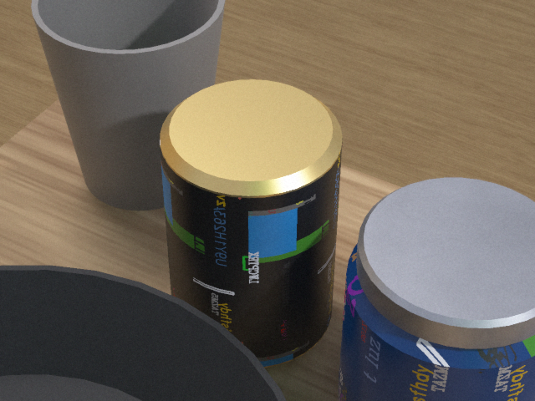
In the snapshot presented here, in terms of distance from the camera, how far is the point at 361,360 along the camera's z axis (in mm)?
440

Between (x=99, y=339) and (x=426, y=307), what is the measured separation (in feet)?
0.519

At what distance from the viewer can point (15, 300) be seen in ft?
1.618

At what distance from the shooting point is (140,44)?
0.598m

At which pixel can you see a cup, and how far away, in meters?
(126, 83), 0.518 meters

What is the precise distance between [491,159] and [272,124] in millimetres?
1191

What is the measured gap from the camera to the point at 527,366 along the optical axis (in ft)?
1.364

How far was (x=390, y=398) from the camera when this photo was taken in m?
0.435

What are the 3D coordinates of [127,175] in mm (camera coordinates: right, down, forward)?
(-69, -13, 565)

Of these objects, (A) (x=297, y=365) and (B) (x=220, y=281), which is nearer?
(B) (x=220, y=281)

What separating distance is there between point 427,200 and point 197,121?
9.8 centimetres

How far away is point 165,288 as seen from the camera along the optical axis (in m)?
0.545

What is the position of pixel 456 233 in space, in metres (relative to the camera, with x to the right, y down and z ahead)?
(0.071, 0.013, 0.432)

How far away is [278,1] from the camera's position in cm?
191.6

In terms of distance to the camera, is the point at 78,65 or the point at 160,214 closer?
the point at 78,65

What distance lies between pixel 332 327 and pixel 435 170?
108.8 centimetres

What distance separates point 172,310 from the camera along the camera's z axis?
47.8 cm

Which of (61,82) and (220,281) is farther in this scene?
(61,82)
